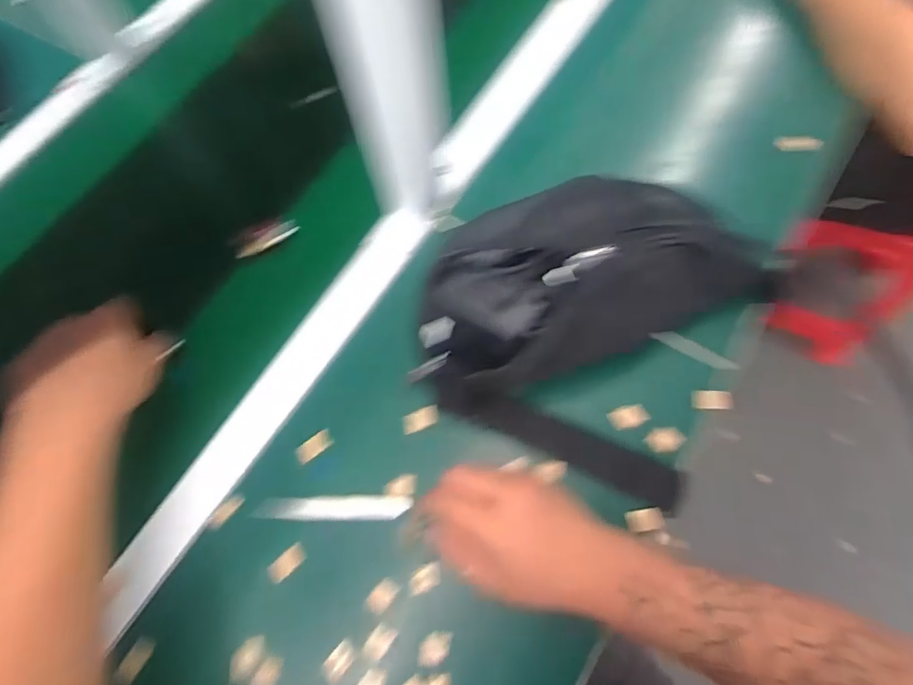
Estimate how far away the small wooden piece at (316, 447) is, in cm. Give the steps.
Edge pixels: (297, 459), (330, 434)
Real size ≈ 3.4 cm
Apparent size = sqrt((330 - 297)^2 + (459 - 434)^2) = 41 px
Focal length ≈ 500 px
Distance = focal length * real size / apparent size = 500 * 3.4 / 41 = 41.5 cm
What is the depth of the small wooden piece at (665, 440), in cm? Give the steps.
Edge pixels: (644, 440), (686, 440)
Real size ≈ 3.5 cm
Apparent size = 686 - 644 = 42 px
Distance = focal length * real size / apparent size = 500 * 3.5 / 42 = 41.7 cm
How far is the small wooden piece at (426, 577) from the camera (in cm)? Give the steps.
Edge pixels: (438, 563), (411, 595)
Real size ≈ 3.1 cm
Apparent size = sqrt((438 - 411)^2 + (595 - 563)^2) = 42 px
Distance = focal length * real size / apparent size = 500 * 3.1 / 42 = 36.9 cm
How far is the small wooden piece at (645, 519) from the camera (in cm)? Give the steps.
Edge pixels: (626, 523), (663, 517)
Real size ≈ 3.0 cm
Apparent size = sqrt((663 - 626)^2 + (523 - 517)^2) = 37 px
Distance = focal length * real size / apparent size = 500 * 3.0 / 37 = 40.5 cm
